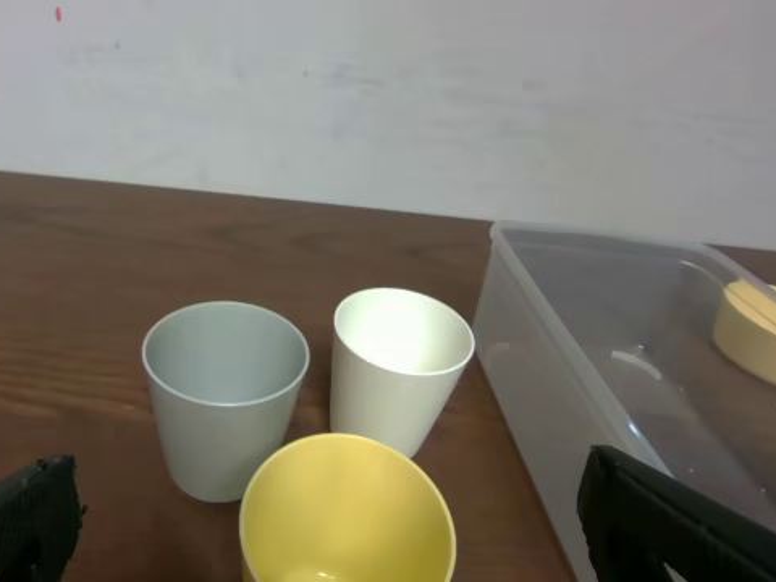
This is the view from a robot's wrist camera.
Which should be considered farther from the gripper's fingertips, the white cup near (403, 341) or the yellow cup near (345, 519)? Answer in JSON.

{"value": "white cup"}

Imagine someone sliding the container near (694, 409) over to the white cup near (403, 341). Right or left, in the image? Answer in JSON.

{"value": "left"}

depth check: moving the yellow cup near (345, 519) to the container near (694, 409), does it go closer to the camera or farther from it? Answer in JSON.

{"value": "farther"}

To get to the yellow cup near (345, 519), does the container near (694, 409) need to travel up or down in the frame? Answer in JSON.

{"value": "down"}

